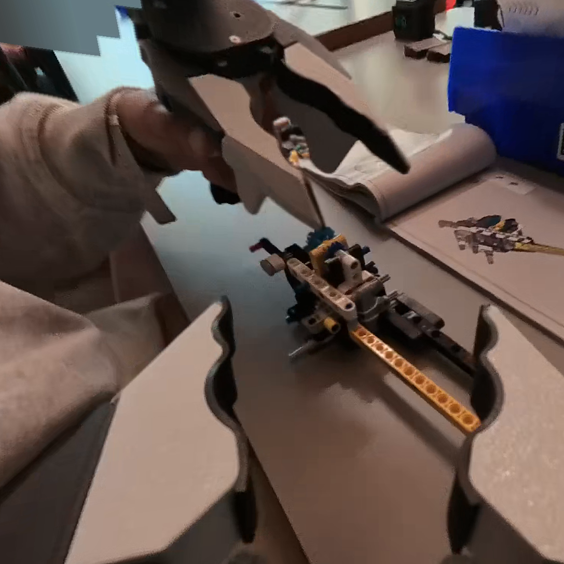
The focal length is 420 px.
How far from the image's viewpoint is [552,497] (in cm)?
5.8

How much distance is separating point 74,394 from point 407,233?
0.250 meters

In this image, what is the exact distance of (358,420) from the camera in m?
0.217

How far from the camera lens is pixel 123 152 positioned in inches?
13.04

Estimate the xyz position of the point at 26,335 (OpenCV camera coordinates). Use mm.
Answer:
(-143, 35, 273)

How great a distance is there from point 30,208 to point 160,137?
125 mm

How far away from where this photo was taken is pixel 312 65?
26.8cm

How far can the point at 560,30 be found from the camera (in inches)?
11.69

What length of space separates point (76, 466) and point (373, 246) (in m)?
0.290

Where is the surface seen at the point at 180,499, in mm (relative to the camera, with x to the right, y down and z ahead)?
(-16, 36, 69)

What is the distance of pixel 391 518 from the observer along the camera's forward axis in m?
0.171

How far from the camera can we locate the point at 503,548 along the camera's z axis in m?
0.057

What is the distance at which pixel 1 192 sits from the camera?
14.10 inches

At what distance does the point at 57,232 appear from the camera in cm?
37.1

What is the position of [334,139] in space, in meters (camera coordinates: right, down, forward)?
(0.038, -0.089, 0.280)
